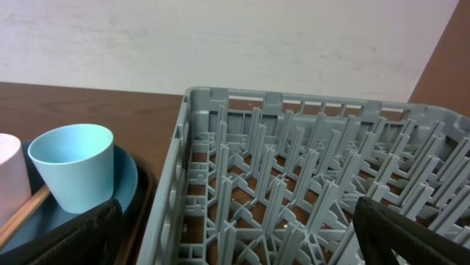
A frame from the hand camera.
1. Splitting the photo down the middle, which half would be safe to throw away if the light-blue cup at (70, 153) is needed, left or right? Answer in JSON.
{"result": "right"}
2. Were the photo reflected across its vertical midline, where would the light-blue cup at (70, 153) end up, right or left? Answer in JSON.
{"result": "right"}
